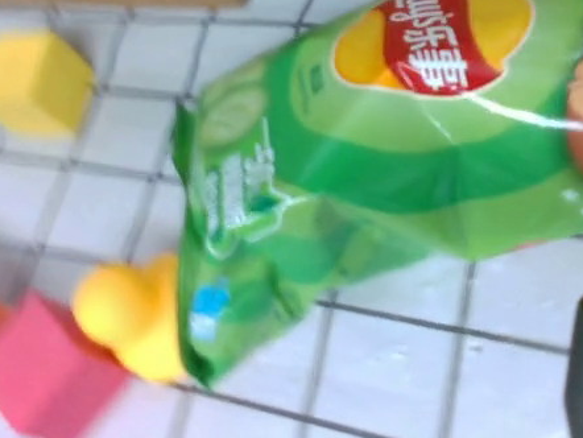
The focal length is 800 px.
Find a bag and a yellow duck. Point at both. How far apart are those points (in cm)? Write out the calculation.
Bag: pixel (482, 114), depth ≈ 22.2 cm
Yellow duck: pixel (124, 305), depth ≈ 28.5 cm
Difference across the image ≈ 13.2 cm
Depth difference = 28.5 - 22.2 = 6.3 cm
Total distance = √(difference across the image² + depth difference²) = √(13.2² + 6.3²) = 14.6 cm
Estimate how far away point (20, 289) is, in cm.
34.5
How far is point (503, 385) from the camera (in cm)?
25.5
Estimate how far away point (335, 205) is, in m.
0.227
